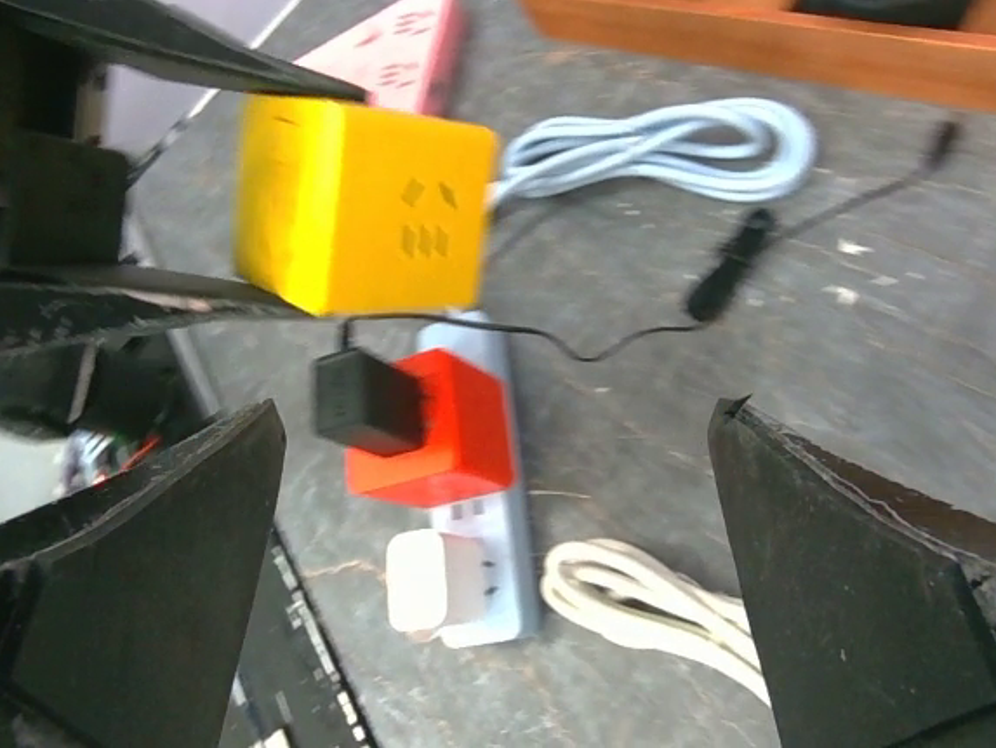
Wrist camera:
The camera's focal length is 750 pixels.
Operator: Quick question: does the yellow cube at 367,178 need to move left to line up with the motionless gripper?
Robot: no
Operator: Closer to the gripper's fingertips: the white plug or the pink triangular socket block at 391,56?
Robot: the white plug
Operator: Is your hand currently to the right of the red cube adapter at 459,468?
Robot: yes
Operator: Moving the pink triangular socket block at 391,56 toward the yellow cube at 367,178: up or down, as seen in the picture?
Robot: down
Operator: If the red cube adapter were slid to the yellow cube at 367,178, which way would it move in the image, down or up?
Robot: up
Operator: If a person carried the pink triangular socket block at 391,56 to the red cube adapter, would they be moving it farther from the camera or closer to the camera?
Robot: closer
